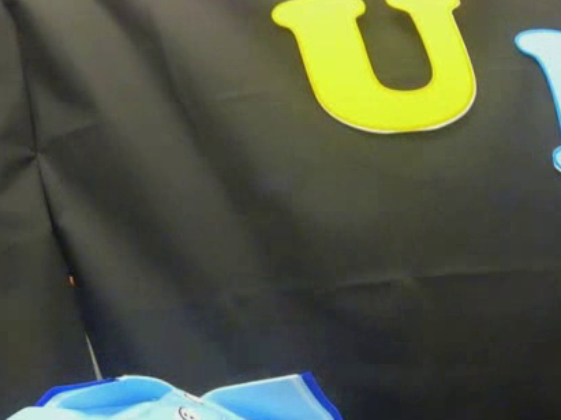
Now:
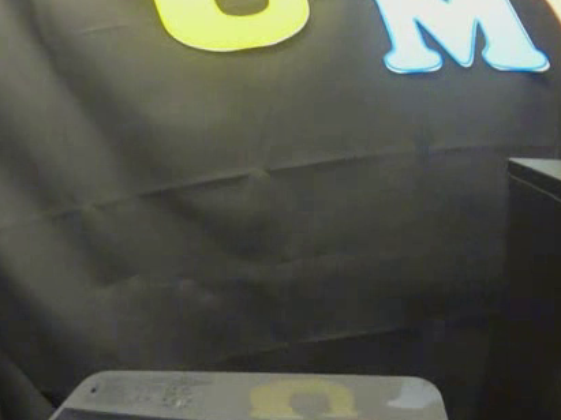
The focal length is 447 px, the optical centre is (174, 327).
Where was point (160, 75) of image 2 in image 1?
[310, 157]
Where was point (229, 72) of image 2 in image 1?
[385, 160]
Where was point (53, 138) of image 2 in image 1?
[195, 222]
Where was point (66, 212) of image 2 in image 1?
[205, 301]
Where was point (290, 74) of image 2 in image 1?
[448, 166]
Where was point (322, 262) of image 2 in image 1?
[456, 375]
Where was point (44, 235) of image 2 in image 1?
[180, 322]
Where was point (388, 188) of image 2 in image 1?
[534, 305]
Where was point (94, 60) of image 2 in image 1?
[240, 135]
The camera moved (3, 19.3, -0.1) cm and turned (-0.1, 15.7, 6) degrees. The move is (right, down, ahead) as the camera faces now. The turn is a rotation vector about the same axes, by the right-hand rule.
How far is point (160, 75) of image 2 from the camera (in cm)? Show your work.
In image 1: (310, 157)
Lens distortion: too large to triangulate
Depth by eye ≈ 68.7 cm
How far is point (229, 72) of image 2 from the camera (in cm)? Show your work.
In image 1: (385, 160)
Lens distortion: too large to triangulate
Depth by eye ≈ 68.2 cm
